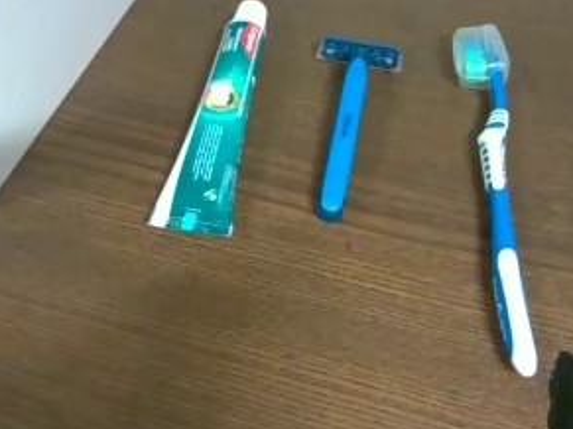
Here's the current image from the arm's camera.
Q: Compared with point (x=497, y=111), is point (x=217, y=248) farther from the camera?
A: Nope.
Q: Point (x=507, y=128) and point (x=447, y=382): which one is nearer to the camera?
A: Point (x=447, y=382).
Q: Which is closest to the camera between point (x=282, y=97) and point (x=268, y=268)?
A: Point (x=268, y=268).
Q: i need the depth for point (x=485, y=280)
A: 268 millimeters.
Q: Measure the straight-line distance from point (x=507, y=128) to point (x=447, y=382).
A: 126 millimeters.
